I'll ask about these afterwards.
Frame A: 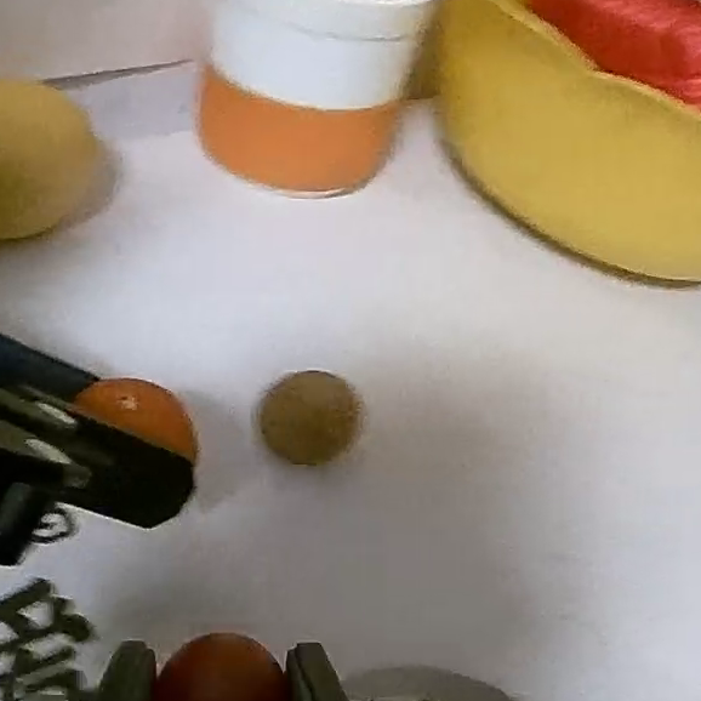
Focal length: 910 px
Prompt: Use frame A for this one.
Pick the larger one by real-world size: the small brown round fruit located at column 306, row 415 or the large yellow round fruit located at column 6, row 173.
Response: the large yellow round fruit

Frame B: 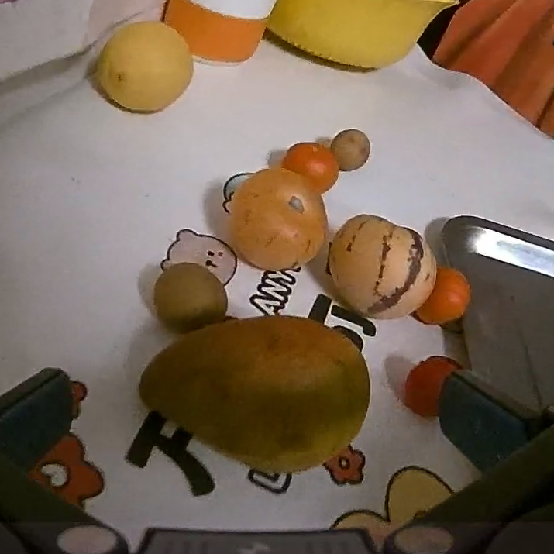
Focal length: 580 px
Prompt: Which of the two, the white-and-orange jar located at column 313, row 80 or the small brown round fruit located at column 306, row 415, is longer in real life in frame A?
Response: the white-and-orange jar

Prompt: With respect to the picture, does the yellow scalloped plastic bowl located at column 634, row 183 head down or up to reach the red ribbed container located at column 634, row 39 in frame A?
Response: up

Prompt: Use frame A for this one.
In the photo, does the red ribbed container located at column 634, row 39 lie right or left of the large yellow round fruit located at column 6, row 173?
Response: right

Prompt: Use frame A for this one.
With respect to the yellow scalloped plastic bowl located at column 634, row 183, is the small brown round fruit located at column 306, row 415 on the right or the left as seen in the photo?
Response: left

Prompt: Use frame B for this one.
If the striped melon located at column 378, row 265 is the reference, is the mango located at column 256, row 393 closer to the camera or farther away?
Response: closer

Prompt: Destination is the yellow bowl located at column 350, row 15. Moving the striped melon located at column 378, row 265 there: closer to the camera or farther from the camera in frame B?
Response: farther

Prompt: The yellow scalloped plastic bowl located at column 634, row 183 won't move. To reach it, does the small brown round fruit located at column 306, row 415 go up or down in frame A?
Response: up

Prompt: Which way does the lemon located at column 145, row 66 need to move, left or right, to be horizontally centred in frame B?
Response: right

